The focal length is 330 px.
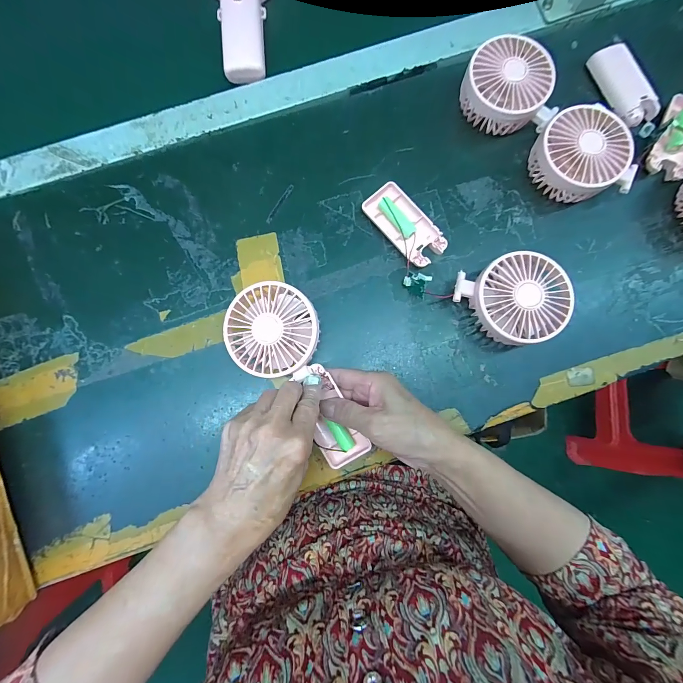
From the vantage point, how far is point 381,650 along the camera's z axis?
0.665ft

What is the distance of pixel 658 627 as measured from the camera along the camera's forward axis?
21.9cm

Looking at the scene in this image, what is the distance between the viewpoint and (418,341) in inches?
13.36

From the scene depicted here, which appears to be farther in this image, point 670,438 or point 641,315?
point 670,438

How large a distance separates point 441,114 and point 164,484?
1.615 feet

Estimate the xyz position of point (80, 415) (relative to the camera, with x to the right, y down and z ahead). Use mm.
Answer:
(-266, 75, 332)

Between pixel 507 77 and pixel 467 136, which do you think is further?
pixel 467 136

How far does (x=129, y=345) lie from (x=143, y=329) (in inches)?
0.83

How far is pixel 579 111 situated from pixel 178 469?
0.536 meters

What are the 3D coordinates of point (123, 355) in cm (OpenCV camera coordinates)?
(-22.6, 1.4, 33.8)

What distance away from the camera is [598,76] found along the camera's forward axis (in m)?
0.373

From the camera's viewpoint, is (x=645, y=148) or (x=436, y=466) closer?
(x=436, y=466)

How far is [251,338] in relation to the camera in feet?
0.968

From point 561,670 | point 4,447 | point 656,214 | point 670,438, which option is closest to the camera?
point 561,670

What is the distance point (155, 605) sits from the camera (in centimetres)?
20.7

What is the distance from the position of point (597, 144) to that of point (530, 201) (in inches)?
2.76

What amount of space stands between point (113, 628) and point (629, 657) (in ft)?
1.028

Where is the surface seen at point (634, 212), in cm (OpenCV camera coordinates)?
(32.3, -14.2, 35.9)

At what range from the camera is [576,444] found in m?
1.031

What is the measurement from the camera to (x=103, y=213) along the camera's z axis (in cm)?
35.5

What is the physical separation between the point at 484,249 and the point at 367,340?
163 mm

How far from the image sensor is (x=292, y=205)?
359 mm

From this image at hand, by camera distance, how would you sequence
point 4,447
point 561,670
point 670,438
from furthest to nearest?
point 670,438, point 4,447, point 561,670
